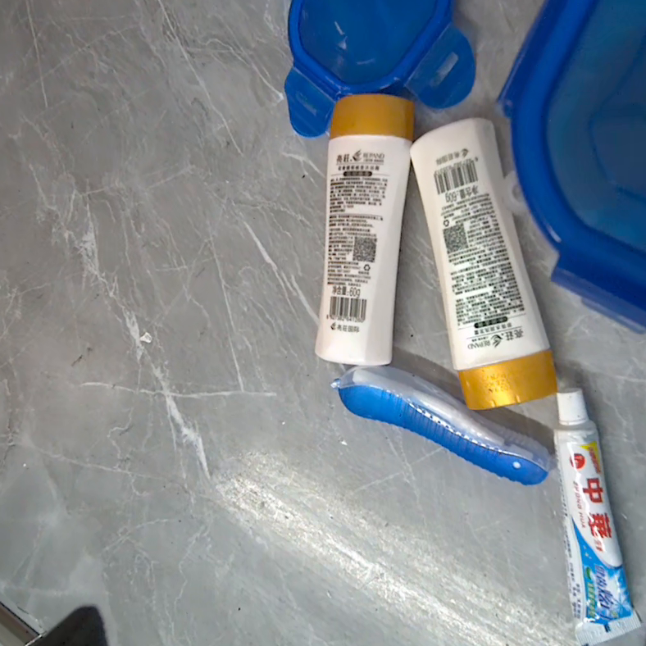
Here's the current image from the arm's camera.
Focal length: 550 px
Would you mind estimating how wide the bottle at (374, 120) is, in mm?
Roughly 35mm.

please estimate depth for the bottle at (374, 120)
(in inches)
The camera is 10.2in from the bottle at (374, 120).

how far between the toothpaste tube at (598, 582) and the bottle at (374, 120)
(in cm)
Approximately 21.7cm.

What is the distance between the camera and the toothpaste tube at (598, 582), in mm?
Its depth is about 239mm.

